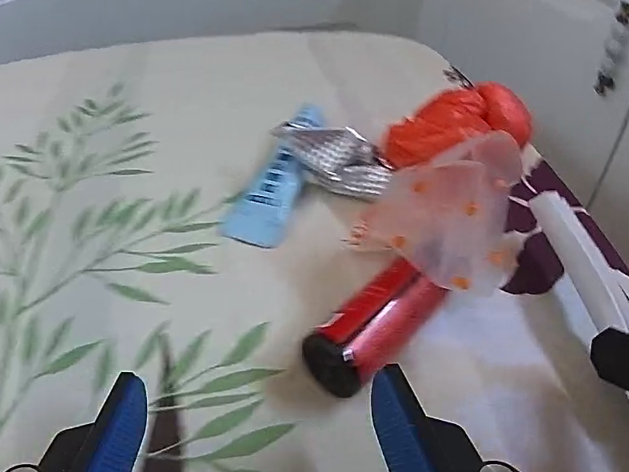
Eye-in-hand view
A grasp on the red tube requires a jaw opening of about 22 millimeters.
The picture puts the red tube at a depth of 142 millimeters.
